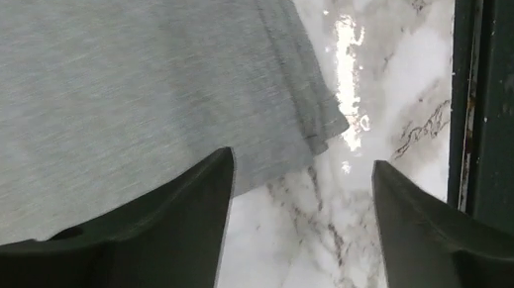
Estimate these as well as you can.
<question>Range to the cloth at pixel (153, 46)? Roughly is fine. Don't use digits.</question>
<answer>seven inches</answer>
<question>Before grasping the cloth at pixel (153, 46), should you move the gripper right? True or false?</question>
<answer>false</answer>
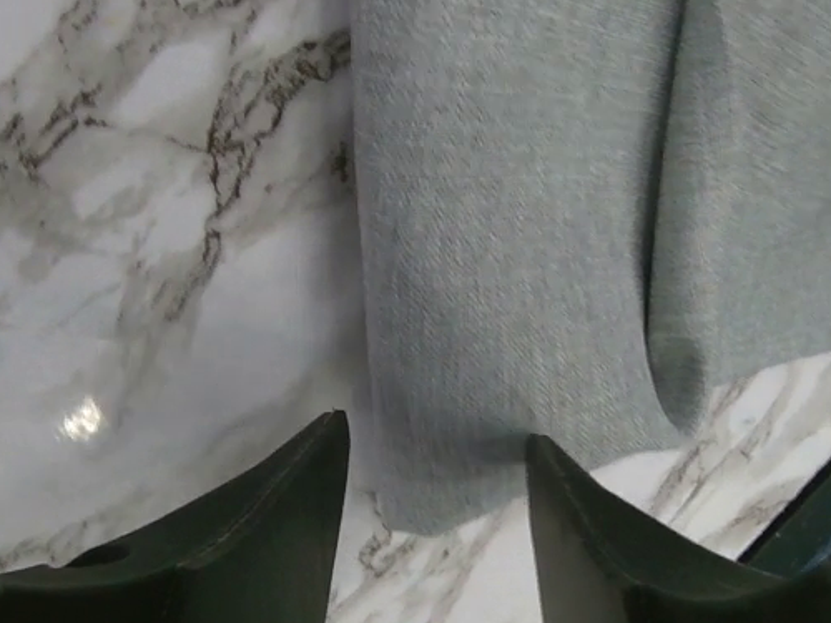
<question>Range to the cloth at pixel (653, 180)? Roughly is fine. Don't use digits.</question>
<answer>seven inches</answer>
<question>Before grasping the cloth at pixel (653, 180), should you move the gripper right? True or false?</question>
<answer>true</answer>
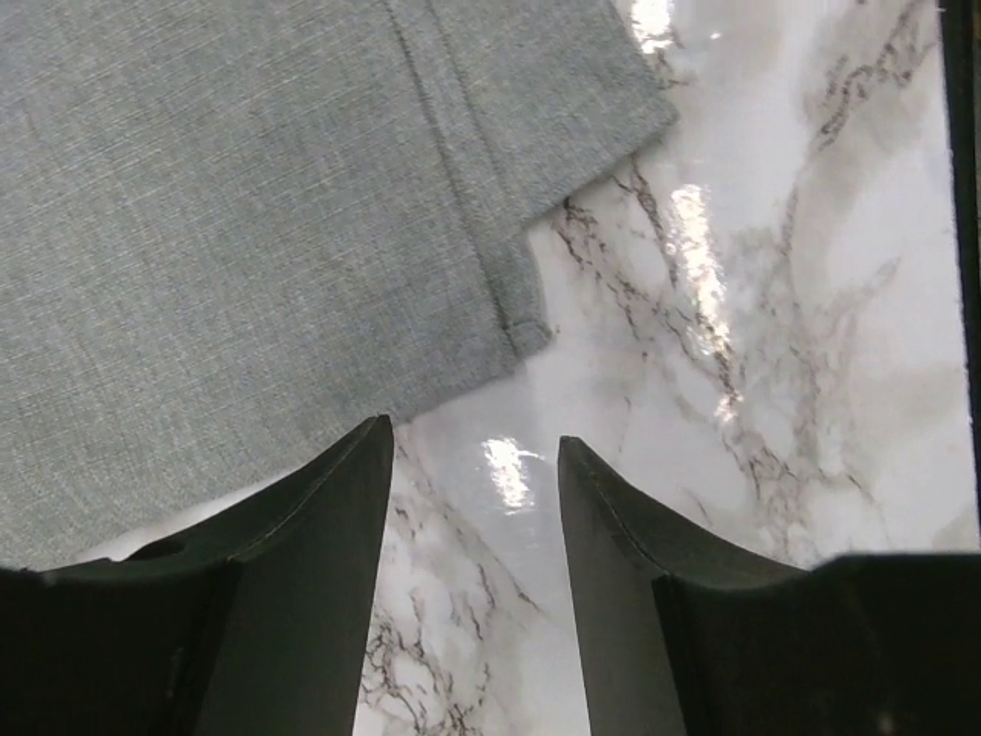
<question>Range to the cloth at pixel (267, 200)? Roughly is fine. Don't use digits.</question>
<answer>seven inches</answer>
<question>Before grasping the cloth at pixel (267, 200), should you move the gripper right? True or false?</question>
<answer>false</answer>
